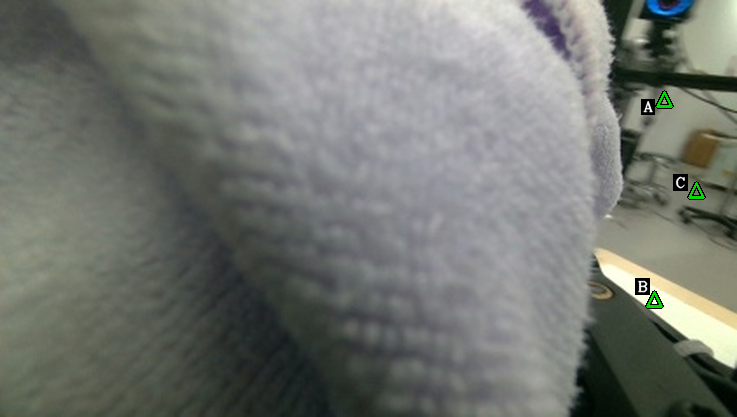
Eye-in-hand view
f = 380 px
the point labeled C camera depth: 3.75 metres
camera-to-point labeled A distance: 3.60 metres
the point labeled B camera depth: 0.59 metres
